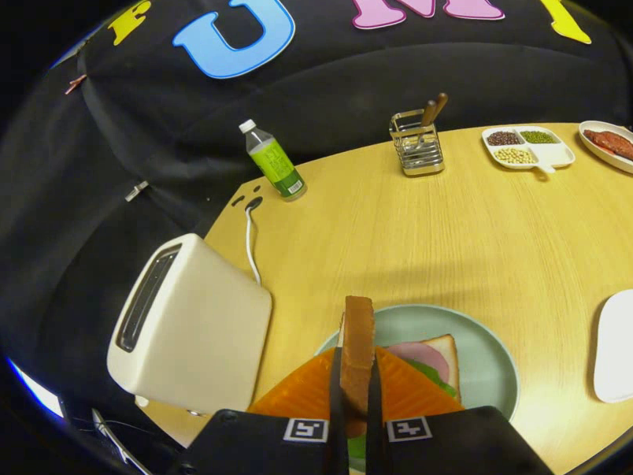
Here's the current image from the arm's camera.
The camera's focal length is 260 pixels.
**Distance of the surface at column 505, row 328 from the lens (inches)?**
7.0

**What depth would a depth sensor at the camera report for the green-topped open sandwich located at column 436, row 361 (inches)? If it isn't there, say "can't see it".**
6.5

